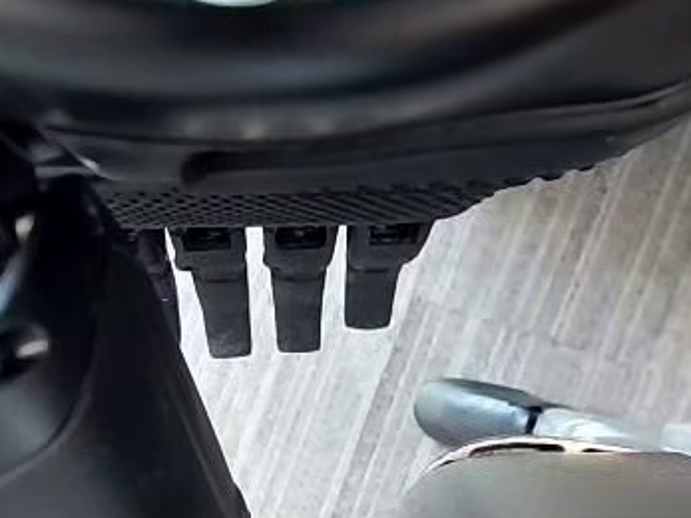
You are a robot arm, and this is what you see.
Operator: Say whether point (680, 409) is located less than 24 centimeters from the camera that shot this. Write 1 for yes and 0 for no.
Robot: 0
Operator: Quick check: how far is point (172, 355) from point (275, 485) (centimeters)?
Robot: 56.7
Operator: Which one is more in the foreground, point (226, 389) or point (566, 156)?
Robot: point (566, 156)
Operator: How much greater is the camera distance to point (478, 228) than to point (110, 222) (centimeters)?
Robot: 51.8
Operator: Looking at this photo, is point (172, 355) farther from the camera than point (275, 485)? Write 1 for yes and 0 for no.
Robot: 0
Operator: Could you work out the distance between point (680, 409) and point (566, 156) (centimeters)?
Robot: 53.6
